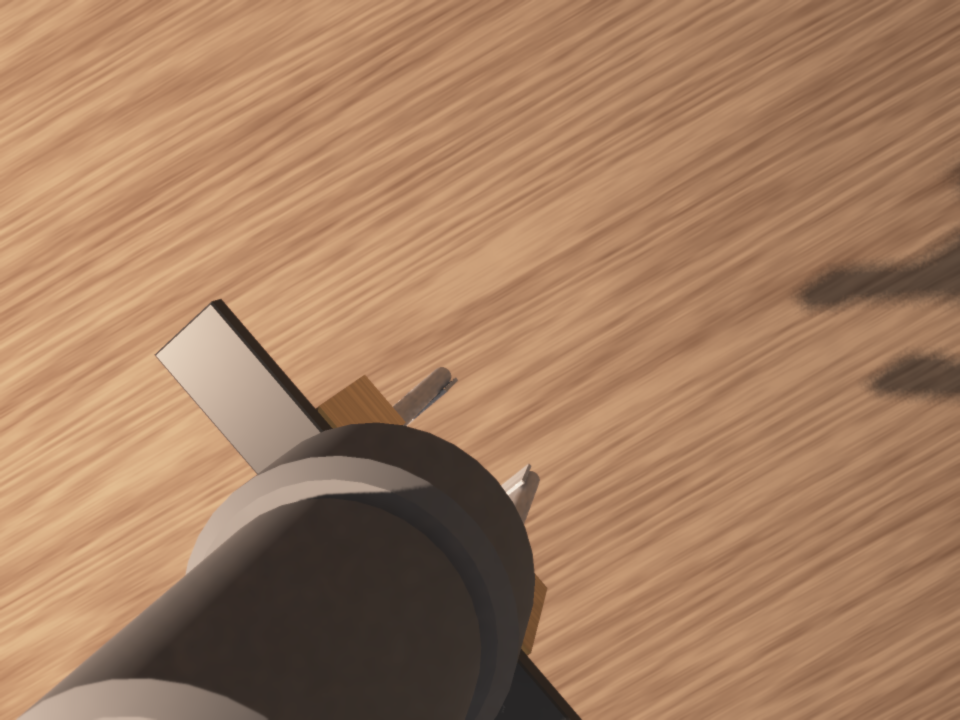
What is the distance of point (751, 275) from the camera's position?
561 millimetres

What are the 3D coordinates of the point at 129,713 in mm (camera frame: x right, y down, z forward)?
(-39, 39, 116)

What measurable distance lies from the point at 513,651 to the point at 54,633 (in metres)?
0.46

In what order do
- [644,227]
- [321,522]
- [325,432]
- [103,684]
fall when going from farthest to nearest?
[644,227] → [325,432] → [321,522] → [103,684]

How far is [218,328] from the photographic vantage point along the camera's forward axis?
0.728ft

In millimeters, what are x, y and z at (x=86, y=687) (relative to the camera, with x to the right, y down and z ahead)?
(-45, 37, 119)

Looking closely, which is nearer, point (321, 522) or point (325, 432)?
point (321, 522)

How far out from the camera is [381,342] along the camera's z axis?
566 millimetres

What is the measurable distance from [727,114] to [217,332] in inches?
15.95

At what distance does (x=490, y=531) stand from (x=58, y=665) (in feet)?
1.53

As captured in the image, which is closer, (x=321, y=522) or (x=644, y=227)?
(x=321, y=522)

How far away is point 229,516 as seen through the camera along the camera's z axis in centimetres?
19.2

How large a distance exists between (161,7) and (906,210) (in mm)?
413

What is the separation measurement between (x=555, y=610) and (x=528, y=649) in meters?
0.35

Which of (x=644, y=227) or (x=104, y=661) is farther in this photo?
(x=644, y=227)

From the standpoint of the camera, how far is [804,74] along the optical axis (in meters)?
0.56

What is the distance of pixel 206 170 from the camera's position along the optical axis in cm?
56.4

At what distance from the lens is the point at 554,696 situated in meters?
0.23

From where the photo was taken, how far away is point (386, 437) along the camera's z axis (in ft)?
0.67

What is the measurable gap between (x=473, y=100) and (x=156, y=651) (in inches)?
18.50

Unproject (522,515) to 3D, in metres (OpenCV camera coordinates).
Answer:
(0.012, 0.044, 0.294)

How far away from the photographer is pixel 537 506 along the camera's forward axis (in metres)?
0.57

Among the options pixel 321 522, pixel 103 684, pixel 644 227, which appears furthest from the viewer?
pixel 644 227
